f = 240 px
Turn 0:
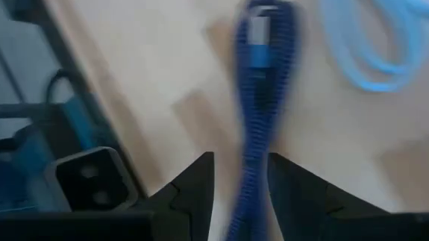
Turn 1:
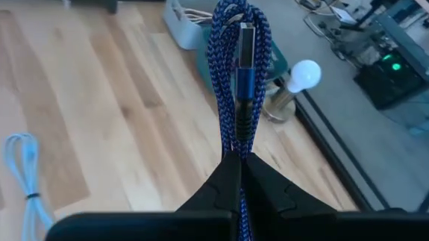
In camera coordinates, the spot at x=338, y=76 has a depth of 229.8 centimeters.
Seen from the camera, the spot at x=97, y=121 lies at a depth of 39.7 centimeters.
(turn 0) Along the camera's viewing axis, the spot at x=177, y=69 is 15.2 centimeters out.
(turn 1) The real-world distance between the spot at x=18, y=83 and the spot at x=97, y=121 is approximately 13.0 centimeters.
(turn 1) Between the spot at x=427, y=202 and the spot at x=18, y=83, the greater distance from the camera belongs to the spot at x=427, y=202.
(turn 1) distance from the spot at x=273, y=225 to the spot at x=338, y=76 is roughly 256.4 centimeters
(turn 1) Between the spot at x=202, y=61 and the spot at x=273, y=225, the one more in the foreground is the spot at x=273, y=225.
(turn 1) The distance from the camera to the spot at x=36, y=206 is 31.6 centimeters.
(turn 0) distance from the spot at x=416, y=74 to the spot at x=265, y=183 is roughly 9.0 centimeters
